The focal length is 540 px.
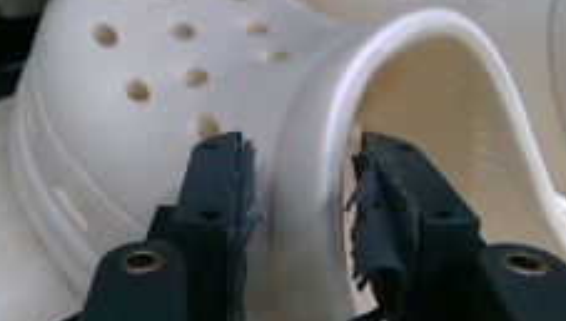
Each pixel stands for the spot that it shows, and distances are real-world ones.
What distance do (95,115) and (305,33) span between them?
59mm

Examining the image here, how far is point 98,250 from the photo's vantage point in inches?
5.48

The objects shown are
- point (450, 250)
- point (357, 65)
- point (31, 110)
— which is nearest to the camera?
point (450, 250)

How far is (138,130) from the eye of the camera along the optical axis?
13.1 cm

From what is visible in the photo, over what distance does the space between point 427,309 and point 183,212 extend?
37 millimetres

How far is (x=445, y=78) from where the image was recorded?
0.424 feet

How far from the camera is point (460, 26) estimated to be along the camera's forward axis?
0.112 metres

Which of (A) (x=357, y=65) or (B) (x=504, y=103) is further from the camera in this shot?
(B) (x=504, y=103)

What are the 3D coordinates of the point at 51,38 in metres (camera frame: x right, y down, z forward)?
(-0.067, -0.035, 0.150)

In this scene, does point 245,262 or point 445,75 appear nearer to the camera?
point 245,262

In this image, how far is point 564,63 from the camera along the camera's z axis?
147 mm

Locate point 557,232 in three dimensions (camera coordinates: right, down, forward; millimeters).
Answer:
(59, 16, 120)

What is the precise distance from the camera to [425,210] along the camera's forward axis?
0.076m

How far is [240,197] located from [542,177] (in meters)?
0.081

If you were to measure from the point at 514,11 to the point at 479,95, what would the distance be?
0.147ft

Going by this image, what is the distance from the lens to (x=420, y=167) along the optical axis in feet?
0.291

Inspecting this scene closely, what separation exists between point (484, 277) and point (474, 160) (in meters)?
0.075

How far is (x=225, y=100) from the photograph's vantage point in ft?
0.419

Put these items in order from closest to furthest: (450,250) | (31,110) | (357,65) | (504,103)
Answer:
(450,250) < (357,65) < (504,103) < (31,110)

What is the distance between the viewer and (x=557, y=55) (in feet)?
0.486

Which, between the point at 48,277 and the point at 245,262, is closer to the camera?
the point at 245,262

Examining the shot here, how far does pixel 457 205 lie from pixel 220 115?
0.204 ft

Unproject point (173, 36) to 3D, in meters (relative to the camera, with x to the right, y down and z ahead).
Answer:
(-0.030, -0.035, 0.147)
